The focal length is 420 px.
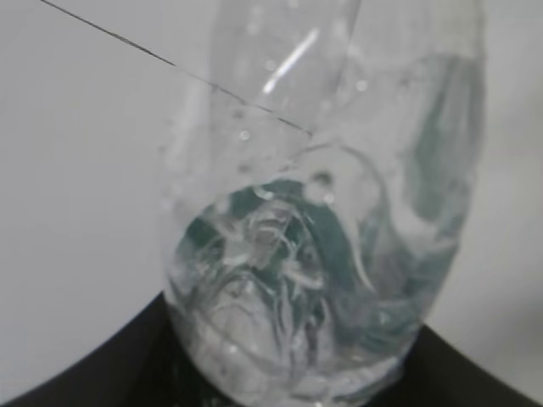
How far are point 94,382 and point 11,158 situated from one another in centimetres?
31.5

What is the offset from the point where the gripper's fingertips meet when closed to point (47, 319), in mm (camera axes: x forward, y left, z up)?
(191, 170, -62)

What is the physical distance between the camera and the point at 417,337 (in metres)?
0.09

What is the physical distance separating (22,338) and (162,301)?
0.28 m

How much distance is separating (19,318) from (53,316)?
26 millimetres

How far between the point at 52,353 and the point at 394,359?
299 mm

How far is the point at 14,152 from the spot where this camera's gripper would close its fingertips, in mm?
296

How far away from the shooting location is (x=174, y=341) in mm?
95

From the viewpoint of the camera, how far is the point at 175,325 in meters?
0.10

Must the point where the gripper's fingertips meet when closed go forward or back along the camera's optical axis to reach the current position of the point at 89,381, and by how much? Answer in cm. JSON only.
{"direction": "back", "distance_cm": 5.0}

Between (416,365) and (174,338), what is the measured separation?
5.2 centimetres

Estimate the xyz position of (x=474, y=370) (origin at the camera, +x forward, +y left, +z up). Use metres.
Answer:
(0.078, -0.037, -0.033)

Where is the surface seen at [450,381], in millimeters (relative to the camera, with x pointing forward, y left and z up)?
(74, -31, -33)

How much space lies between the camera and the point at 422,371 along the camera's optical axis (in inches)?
3.04

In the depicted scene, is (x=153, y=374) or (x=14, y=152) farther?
(x=14, y=152)

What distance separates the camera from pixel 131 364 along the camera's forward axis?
2.98 inches

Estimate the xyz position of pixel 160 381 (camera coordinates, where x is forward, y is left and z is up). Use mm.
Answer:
(88, 24, -40)

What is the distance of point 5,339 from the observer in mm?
309

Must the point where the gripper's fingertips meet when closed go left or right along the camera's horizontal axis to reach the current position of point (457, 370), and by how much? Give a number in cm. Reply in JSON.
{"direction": "right", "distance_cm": 3.2}

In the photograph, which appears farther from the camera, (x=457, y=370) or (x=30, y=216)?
(x=30, y=216)

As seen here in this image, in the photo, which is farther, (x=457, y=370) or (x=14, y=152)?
(x=14, y=152)

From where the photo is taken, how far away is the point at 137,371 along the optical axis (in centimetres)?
7.4

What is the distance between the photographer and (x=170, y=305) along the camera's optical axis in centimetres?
9.8

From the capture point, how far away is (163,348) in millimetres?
88
